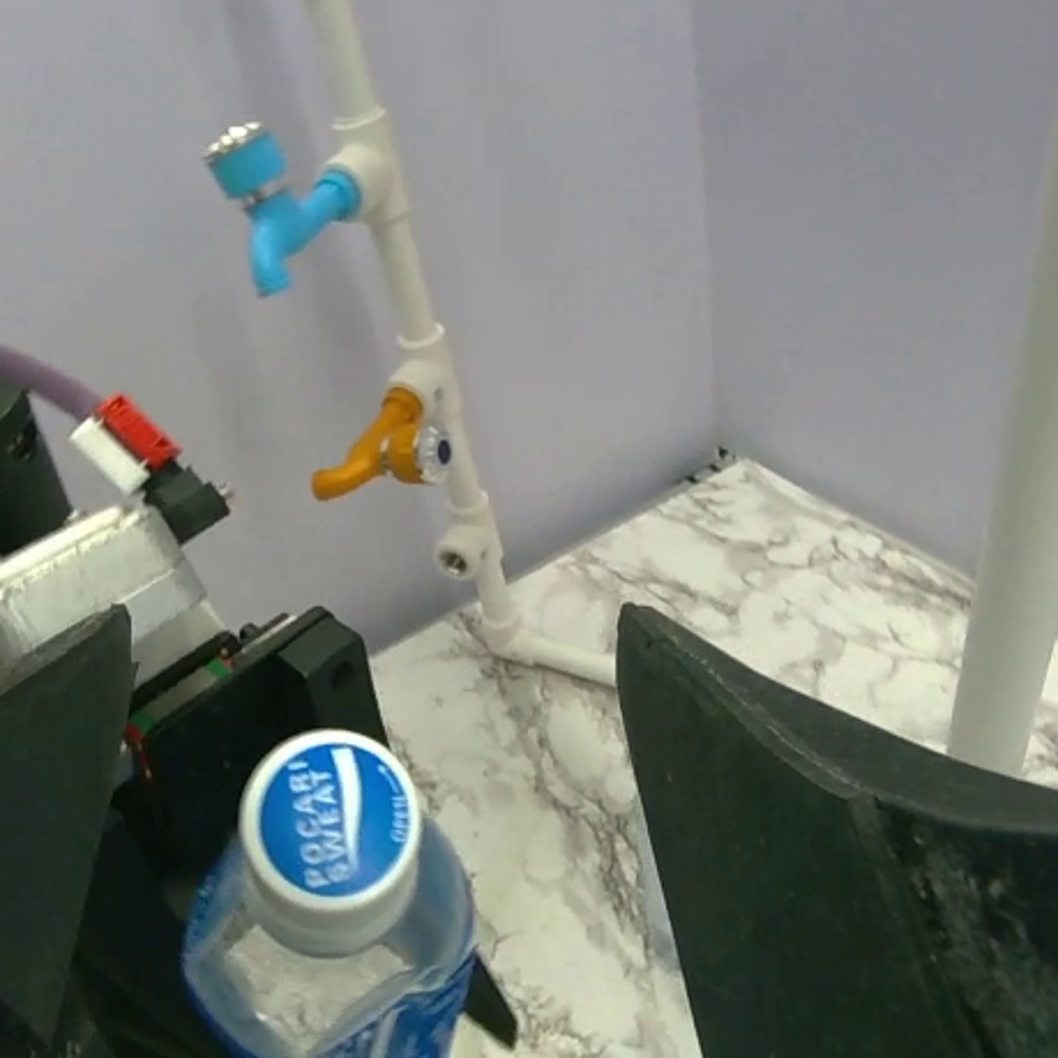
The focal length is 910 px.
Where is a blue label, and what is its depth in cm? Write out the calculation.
Position in the image: (335, 810)
Endpoints: (301, 888), (369, 752)
Span in the image = sqrt((369 - 301)^2 + (888 - 752)^2) = 152 px
True span: about 2.4 cm
Distance from the camera = focal length * true span / span in the image = 910 * 2.4 / 152 = 14.4 cm
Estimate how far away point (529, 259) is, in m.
0.782
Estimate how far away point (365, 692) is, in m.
0.243
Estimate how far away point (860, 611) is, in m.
0.766
